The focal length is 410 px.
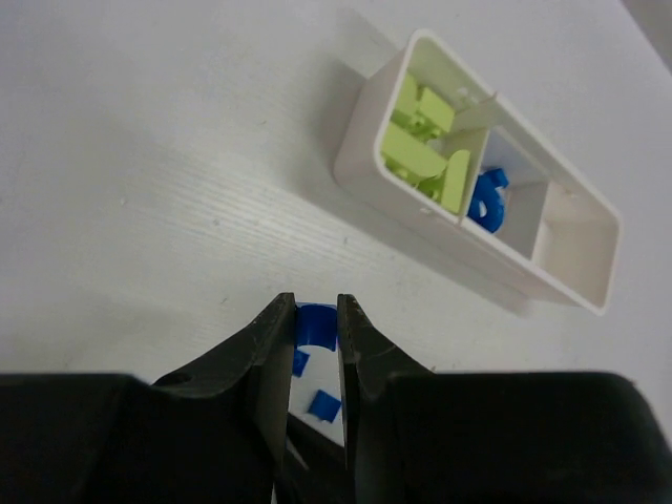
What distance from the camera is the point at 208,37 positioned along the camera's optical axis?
23.3cm

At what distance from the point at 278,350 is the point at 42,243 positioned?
0.161 m

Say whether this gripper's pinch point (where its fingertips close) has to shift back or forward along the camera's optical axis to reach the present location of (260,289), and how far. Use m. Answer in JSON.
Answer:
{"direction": "forward", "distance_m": 0.101}

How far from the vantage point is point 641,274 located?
534 millimetres

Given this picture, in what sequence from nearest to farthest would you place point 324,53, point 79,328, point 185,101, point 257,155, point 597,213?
point 79,328 < point 185,101 < point 257,155 < point 324,53 < point 597,213

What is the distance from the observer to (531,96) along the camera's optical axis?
0.401m

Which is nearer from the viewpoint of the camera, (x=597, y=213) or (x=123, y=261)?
(x=123, y=261)

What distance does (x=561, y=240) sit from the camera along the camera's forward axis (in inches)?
15.93

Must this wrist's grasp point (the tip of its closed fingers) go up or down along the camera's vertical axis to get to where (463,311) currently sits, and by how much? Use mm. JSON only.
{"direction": "down", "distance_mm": 29}

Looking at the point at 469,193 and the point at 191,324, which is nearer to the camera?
the point at 191,324

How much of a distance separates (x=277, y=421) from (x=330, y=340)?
0.057 meters

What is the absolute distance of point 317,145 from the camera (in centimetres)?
27.2

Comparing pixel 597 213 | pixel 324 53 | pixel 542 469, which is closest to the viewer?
pixel 542 469

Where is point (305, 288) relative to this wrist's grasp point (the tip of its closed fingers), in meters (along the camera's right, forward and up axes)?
(-0.016, 0.117, -0.003)

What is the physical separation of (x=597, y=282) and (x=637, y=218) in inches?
9.41

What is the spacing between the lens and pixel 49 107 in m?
0.194

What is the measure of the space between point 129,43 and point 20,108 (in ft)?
0.204

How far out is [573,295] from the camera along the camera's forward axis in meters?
0.326

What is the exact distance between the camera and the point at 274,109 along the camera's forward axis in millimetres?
255

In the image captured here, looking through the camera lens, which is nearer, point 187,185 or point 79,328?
point 79,328

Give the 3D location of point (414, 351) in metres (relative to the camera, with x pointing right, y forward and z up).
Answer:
(0.059, 0.318, -0.072)

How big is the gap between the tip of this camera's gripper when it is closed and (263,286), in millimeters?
110

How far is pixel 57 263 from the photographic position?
0.640 feet

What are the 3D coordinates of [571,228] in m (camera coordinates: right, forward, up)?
(0.227, 0.397, 0.029)

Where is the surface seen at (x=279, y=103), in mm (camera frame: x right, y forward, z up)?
(-37, 257, 97)

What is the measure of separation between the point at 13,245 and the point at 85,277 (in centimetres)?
3.2

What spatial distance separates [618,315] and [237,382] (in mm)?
565
